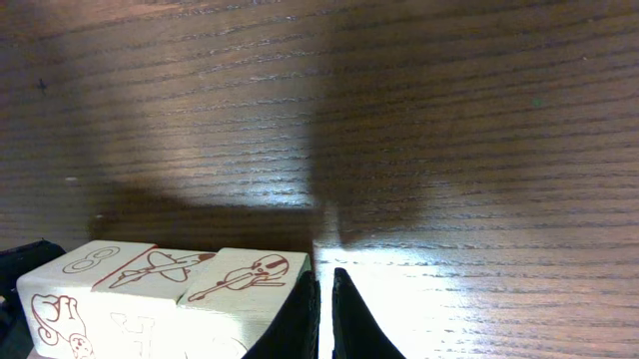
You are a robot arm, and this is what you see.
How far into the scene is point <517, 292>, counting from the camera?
10.2 centimeters
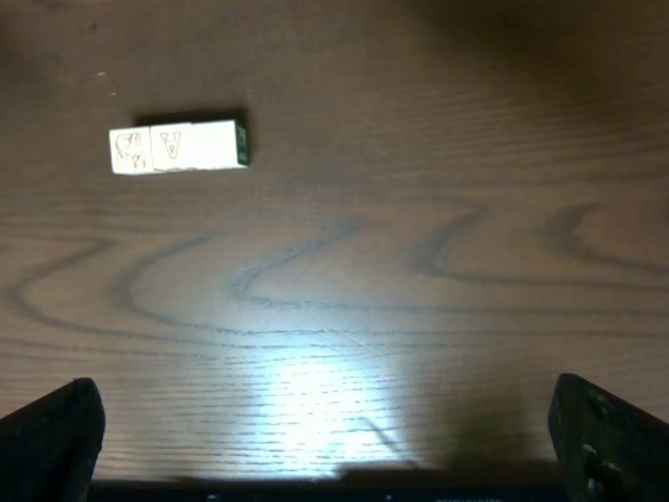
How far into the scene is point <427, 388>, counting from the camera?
34.2 centimeters
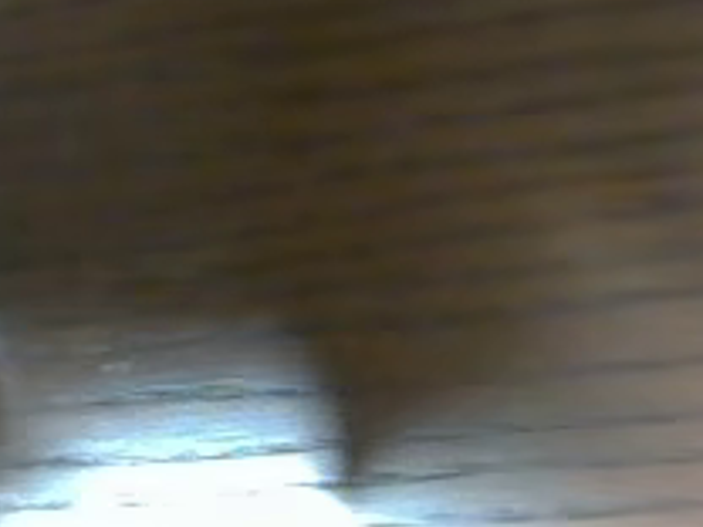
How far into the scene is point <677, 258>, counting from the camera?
11.0 centimeters
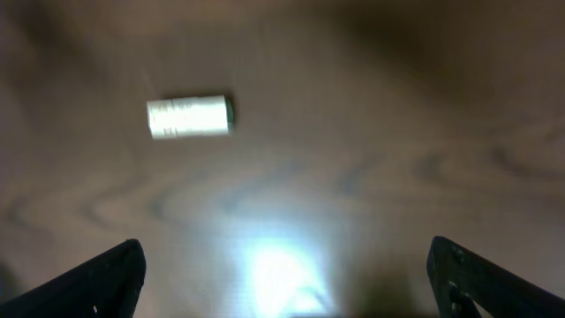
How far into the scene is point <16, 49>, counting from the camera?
37.2 centimeters
